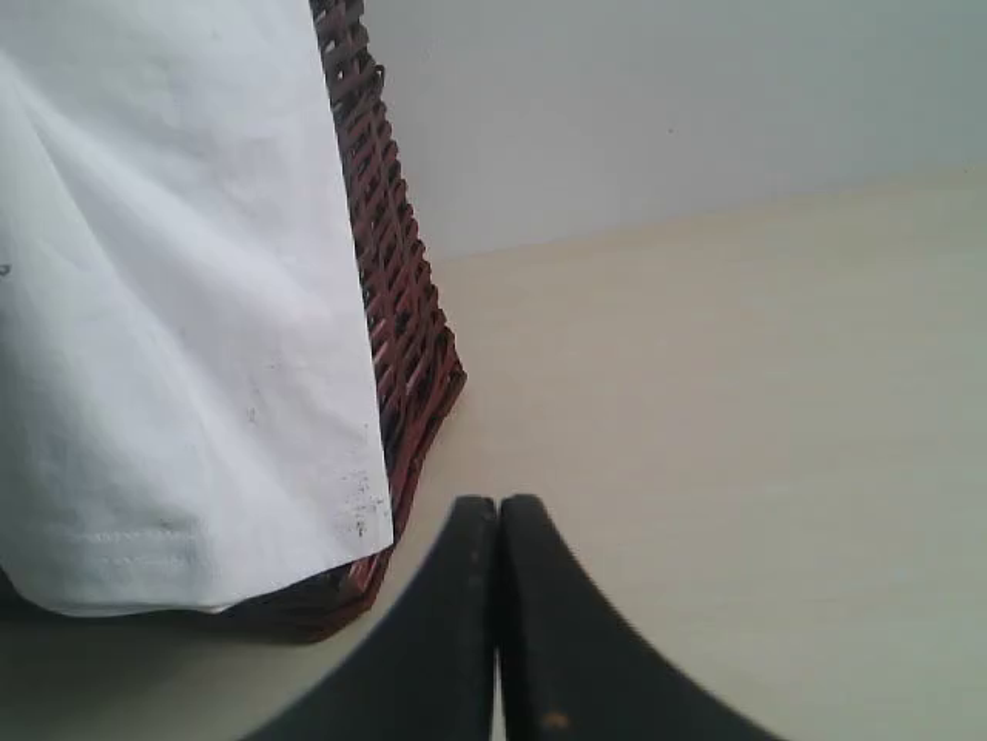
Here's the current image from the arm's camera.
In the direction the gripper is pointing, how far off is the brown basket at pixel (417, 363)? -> Roughly 318mm ahead of the tips.
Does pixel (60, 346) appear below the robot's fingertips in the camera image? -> No.
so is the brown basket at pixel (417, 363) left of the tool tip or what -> Yes
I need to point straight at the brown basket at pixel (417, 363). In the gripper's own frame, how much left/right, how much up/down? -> The gripper should go 42mm to the left and 97mm down.
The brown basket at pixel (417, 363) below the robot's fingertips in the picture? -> No.
